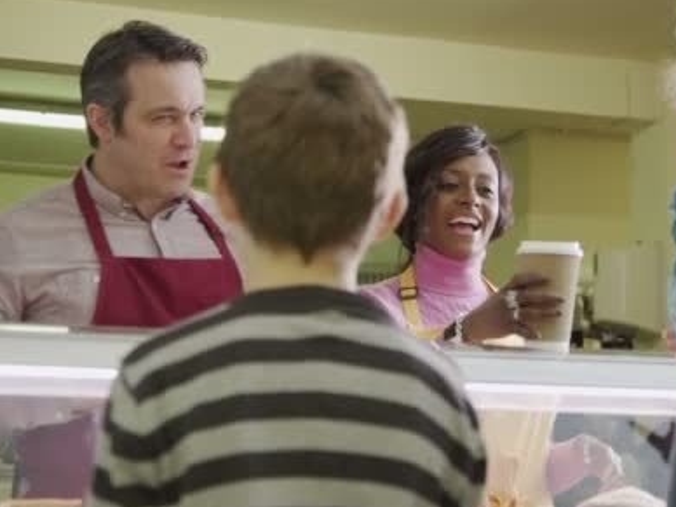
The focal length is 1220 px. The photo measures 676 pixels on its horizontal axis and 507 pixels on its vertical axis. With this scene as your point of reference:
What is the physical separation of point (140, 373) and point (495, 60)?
6030 mm

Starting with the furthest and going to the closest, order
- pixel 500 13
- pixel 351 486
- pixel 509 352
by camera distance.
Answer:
pixel 500 13
pixel 509 352
pixel 351 486

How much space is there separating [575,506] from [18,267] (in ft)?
3.56

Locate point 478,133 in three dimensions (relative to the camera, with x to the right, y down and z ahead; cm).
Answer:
(31, -27, 269)

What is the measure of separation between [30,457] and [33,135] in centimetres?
728

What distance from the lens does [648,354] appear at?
1.63m

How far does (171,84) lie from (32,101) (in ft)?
17.9

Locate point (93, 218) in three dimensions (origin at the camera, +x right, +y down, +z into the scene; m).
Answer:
(-0.45, -0.06, 2.28)

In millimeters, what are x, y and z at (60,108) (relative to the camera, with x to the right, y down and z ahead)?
(-1715, -893, 7610)

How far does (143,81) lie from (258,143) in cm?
130

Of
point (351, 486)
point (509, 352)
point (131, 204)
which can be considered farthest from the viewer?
point (131, 204)

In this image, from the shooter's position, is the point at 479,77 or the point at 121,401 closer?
the point at 121,401

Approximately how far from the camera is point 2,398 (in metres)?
1.48

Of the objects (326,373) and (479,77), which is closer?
(326,373)

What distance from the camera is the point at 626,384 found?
1.60 meters

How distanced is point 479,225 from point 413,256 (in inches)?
7.3

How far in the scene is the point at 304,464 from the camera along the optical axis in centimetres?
101

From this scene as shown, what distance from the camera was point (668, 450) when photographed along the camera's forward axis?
1740mm

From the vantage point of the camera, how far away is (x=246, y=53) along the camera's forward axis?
642 cm

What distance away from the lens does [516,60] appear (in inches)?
271

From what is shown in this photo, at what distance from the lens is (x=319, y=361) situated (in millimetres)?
1026

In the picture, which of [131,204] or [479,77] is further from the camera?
[479,77]

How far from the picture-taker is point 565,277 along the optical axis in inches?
73.3
